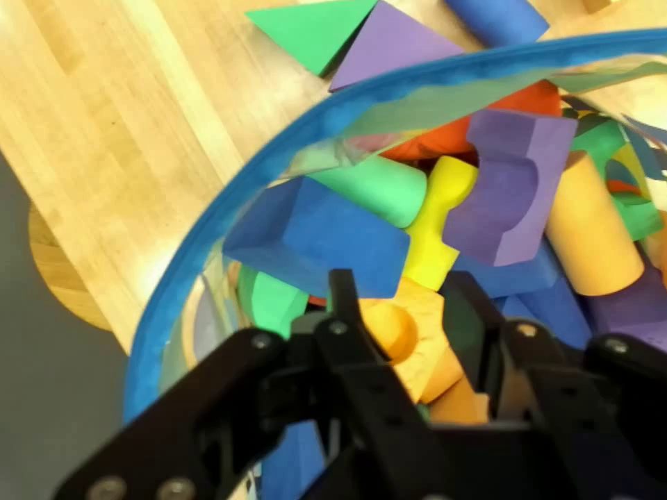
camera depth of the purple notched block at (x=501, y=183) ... 10 in.
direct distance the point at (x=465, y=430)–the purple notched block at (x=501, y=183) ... 8 in.
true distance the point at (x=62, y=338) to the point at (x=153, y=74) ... 58 in.
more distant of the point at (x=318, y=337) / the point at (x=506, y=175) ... The point at (x=506, y=175).
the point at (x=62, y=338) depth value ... 65 in.
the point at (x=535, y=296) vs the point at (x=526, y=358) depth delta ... 8 in.
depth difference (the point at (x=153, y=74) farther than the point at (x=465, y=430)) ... 14 in.
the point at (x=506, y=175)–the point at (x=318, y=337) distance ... 7 in.
